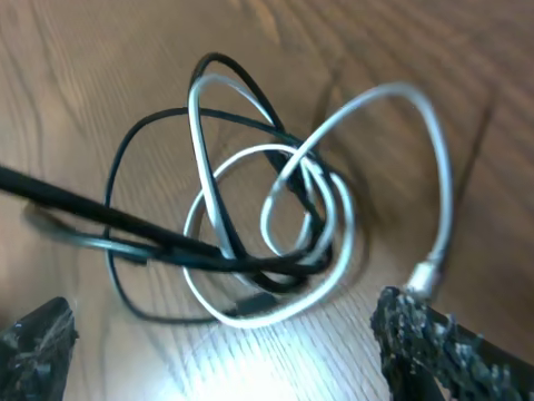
fingertip-to-metal plug at [424, 274] lateral offset ... 10.0cm right
fingertips to the metal plug at [424, 274] along approach axis ... 7.0cm
